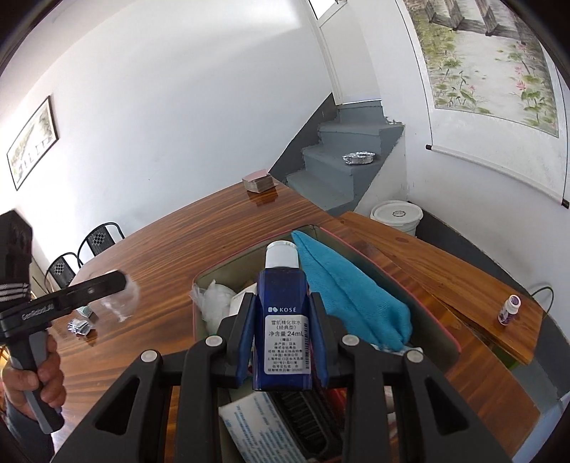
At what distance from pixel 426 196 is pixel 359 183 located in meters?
0.436

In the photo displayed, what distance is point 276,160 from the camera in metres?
1.914

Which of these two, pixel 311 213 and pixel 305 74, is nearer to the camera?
pixel 311 213

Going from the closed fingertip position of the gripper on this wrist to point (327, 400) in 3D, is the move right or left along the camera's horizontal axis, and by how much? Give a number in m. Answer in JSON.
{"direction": "right", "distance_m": 0.031}

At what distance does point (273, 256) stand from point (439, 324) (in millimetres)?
129

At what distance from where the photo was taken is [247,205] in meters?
0.591

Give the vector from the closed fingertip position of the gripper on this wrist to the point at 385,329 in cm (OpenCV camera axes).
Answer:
(7.5, 2.6, 0.9)

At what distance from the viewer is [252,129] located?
1.728 metres

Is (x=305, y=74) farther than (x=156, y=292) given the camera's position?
Yes

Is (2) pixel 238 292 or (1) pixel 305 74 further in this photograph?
(1) pixel 305 74

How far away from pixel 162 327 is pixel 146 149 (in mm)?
1888

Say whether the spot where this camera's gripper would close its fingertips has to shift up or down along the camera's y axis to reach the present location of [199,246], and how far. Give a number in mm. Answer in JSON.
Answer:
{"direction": "up", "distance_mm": 30}

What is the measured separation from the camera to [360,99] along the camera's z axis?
141.4 cm

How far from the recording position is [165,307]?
1.053ft

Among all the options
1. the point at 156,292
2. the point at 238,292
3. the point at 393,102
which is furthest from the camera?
the point at 393,102

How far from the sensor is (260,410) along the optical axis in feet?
0.408

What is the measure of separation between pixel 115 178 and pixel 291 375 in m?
2.260

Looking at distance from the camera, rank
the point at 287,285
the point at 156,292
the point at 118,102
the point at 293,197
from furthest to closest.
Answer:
the point at 118,102
the point at 293,197
the point at 156,292
the point at 287,285

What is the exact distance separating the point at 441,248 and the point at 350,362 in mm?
1359

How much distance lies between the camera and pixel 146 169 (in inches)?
64.60

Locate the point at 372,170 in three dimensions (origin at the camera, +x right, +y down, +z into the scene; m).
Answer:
(0.544, -0.435, 1.179)

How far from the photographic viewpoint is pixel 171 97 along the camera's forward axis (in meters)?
1.393

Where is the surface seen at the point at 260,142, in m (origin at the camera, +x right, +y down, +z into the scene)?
(-0.180, -0.890, 1.801)

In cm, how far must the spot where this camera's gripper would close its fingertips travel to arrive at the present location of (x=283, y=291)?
2.4

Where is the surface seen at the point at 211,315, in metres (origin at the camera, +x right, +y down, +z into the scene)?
(-0.075, 0.079, 0.222)

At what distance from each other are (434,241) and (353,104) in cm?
127.9

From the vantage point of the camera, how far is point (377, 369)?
0.187ft
